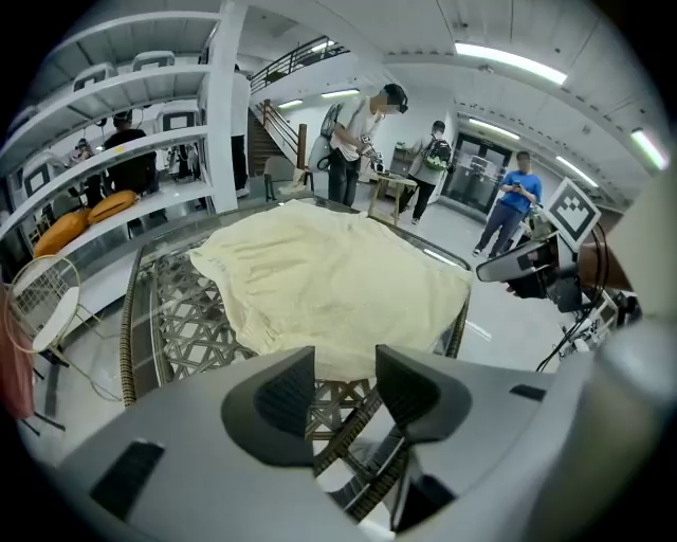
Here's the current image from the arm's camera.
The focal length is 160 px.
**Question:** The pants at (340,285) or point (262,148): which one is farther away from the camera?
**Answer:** Point (262,148).

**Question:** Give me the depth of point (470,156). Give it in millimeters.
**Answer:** Around 3437 mm.

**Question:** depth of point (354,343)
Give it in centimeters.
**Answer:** Around 14.9 cm.

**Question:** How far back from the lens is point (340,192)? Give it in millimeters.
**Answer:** Around 1537 mm.

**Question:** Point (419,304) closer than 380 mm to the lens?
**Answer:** Yes.

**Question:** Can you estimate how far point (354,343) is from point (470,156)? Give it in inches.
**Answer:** Around 244.8 in.

